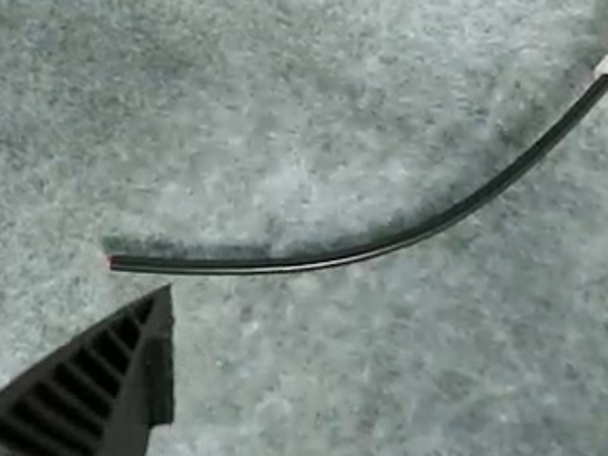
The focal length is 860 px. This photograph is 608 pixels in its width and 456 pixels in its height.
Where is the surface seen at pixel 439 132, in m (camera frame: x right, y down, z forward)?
(0.032, -0.023, 0.204)

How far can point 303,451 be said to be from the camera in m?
0.19

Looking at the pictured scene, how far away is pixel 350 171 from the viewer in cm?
20.0

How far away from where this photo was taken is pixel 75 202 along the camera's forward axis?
0.627ft

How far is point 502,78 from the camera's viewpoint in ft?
0.68

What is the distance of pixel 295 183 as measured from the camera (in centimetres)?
19.8

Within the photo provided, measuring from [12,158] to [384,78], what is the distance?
8.9cm

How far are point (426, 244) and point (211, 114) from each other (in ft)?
0.19

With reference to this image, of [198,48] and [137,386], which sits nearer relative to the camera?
[137,386]

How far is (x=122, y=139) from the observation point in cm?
19.4

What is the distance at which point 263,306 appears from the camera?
0.632 feet

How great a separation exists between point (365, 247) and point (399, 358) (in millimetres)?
25

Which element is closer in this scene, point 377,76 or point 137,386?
point 137,386

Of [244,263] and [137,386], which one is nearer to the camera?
[137,386]

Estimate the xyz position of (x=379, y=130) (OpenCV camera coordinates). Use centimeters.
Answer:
(1.7, -2.3, 20.2)

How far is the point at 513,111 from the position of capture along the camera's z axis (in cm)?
20.7

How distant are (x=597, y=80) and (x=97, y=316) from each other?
0.412 ft

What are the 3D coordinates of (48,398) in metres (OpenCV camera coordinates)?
(-0.032, 0.021, 0.105)

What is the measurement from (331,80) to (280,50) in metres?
0.01

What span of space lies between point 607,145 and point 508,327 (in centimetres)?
5.0

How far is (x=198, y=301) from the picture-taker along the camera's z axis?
7.54 inches
